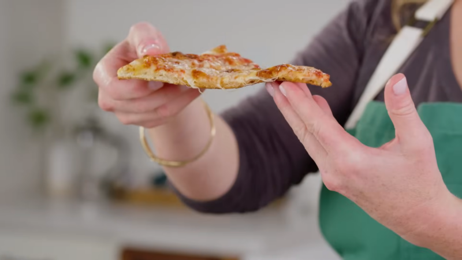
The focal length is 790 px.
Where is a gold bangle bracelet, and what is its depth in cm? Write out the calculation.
Position in the image: (182, 162)
Endpoints: (149, 156), (216, 130)
Span in the image = sqrt((216 - 149)^2 + (156 - 130)^2) = 72 px
Real span: about 6.6 cm
Distance from the camera = focal length * real span / span in the image = 790 * 6.6 / 72 = 72.4 cm
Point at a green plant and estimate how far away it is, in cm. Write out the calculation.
Position in the image: (53, 84)
Endpoints: (21, 107), (112, 44)
Span in the image = sqrt((112 - 21)^2 + (107 - 44)^2) = 111 px
Real span: about 25.6 cm
Distance from the camera = focal length * real span / span in the image = 790 * 25.6 / 111 = 182.2 cm
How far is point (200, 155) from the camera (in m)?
0.731
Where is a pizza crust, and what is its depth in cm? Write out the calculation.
Position in the image: (216, 71)
Endpoints: (120, 67), (328, 76)
Span in the image = sqrt((328 - 120)^2 + (76 - 67)^2) = 208 px
Real span: about 16.4 cm
Distance from the camera = focal length * real span / span in the image = 790 * 16.4 / 208 = 62.3 cm
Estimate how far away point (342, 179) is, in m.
0.556
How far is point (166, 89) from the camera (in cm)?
65.5
